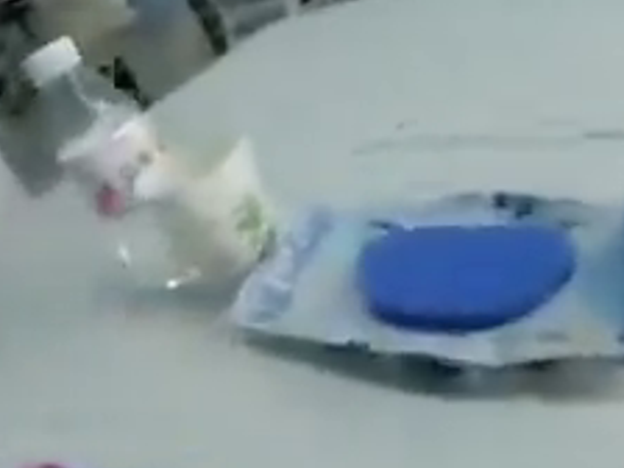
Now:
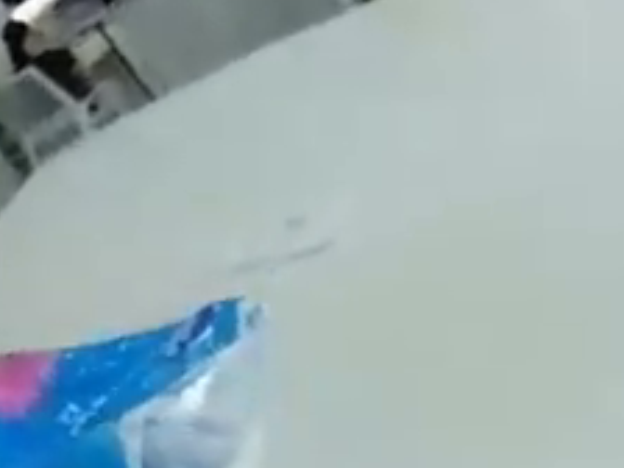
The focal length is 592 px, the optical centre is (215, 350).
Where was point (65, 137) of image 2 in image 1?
[272, 19]
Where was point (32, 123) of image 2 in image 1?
[237, 3]
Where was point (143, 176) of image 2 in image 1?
[436, 37]
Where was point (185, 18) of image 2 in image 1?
out of view
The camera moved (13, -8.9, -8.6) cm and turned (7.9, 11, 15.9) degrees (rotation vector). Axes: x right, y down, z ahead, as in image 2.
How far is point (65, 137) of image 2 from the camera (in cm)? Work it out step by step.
Same point in image 1: (272, 19)
Lens distortion: too large to triangulate
Estimated depth ≈ 292.6 cm
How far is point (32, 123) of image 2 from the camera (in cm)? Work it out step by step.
Same point in image 1: (237, 3)
Lens distortion: too large to triangulate
Estimated depth ≈ 292.7 cm
